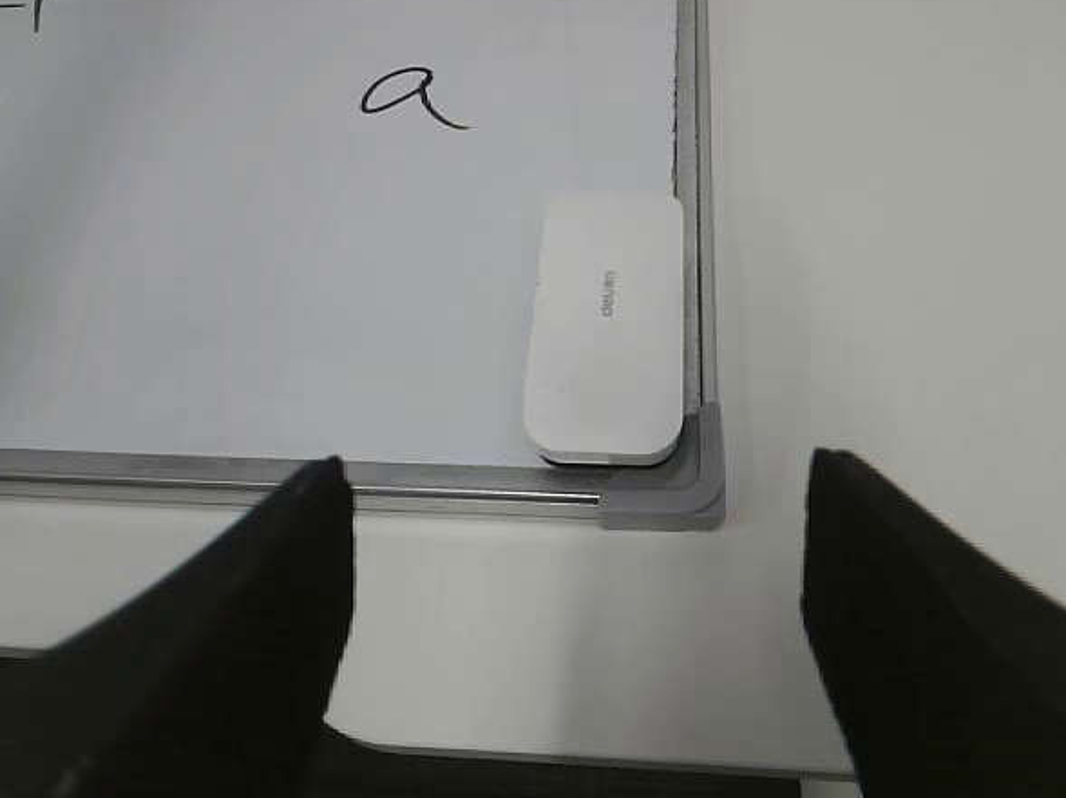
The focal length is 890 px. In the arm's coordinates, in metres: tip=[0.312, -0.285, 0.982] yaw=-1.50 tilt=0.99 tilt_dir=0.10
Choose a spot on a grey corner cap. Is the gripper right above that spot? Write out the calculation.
Grey corner cap: pixel (677, 473)
Going straight down, the gripper lands at: (592, 740)
Offset right in the picture ~ 0.034 m
Offset up in the picture ~ 0.089 m
Picture right, in the arm's axes = (cos(yaw), sin(yaw)) = (cos(-1.50), sin(-1.50)) = (0.071, -0.997)
Picture up, in the arm's axes = (-sin(yaw), cos(yaw)) = (0.997, 0.071)
Move = offset right * picture right + offset up * picture up = 0.034 * (0.071, -0.997) + 0.089 * (0.997, 0.071) = (0.091, -0.028) m
Target = tip + move = (0.312, -0.285) + (0.091, -0.028) = (0.403, -0.313) m
Length of the move = sqrt(0.091**2 + (-0.028)**2) = 0.095 m
Lined up (within 0.02 m)? 0.095 >= 0.02, so no
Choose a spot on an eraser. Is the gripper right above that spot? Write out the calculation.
Eraser: pixel (605, 333)
Going straight down, the gripper lands at: (592, 740)
Offset right in the picture ~ 0.009 m
Offset up in the picture ~ 0.146 m
Picture right, in the arm's axes = (cos(yaw), sin(yaw)) = (cos(-1.50), sin(-1.50)) = (0.071, -0.997)
Picture up, in the arm's axes = (-sin(yaw), cos(yaw)) = (0.997, 0.071)
Move = offset right * picture right + offset up * picture up = 0.009 * (0.071, -0.997) + 0.146 * (0.997, 0.071) = (0.146, 0.001) m
Target = tip + move = (0.312, -0.285) + (0.146, 0.001) = (0.458, -0.284) m
Length of the move = sqrt(0.146**2 + 0.001**2) = 0.146 m
Lined up (within 0.02 m)? 0.146 >= 0.02, so no
